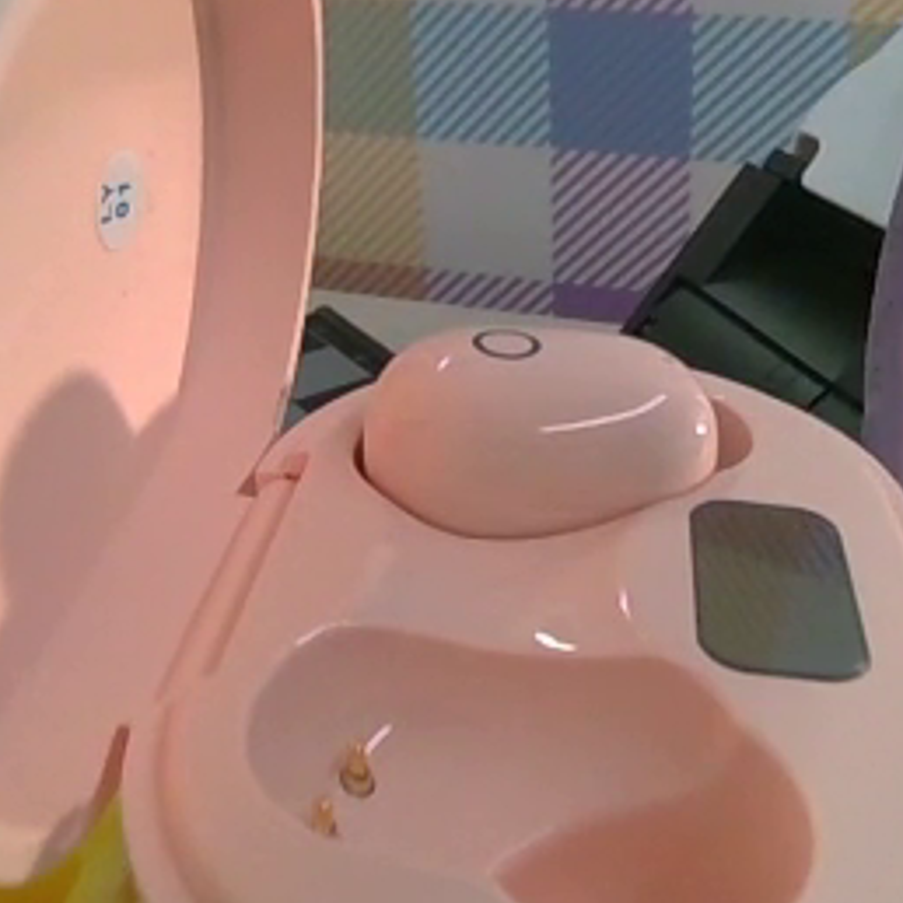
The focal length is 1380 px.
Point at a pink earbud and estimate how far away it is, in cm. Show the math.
Position in the image: (502, 432)
Edge pixels: (365, 434), (715, 434)
Size in the image = 715 − 365 = 350 px
Real size ≈ 2.1 cm
Depth = focal length × real size / size in the image = 1380 × 2.1 / 350 = 8.3 cm
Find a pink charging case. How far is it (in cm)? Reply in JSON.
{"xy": [526, 698], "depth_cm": 6.7}
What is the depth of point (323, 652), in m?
0.068
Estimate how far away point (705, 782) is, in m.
0.063
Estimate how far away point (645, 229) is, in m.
0.846
